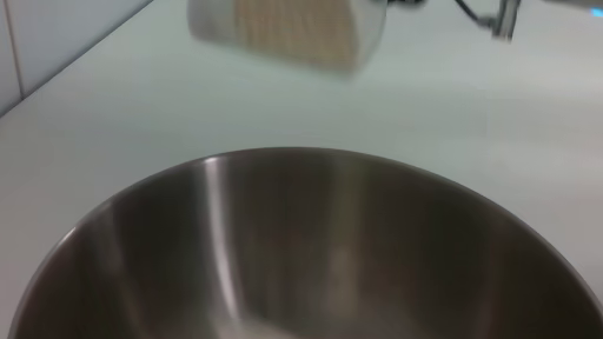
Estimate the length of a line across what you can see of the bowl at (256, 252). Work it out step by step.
Real size ≈ 20.5 cm
Edge pixels: (51, 251), (556, 251)
Apparent size = 556 - 51 = 505 px
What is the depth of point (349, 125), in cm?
54.7
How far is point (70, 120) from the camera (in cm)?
56.9
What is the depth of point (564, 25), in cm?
68.8
